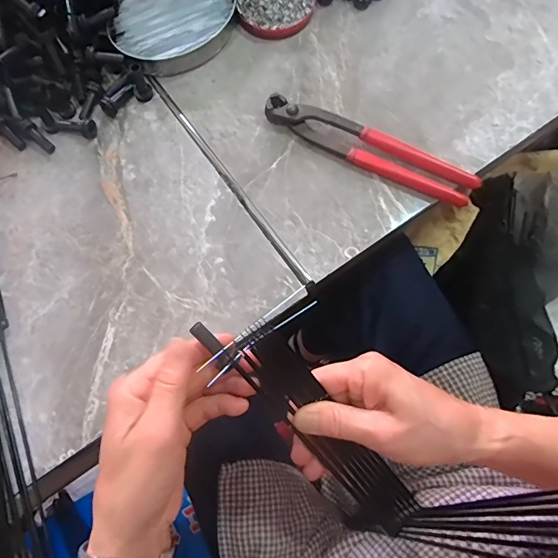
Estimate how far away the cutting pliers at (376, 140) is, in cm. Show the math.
Opposite edges: (266, 100), (473, 189)
Physical size across the line of sight ≈ 21.1 cm
Apparent size = √((473 − 266)² + (189 − 100)²) = 225 px
Focal length ≈ 420 px
Depth = focal length × physical size ÷ apparent size = 420 × 21.1 ÷ 225 = 39.4 cm
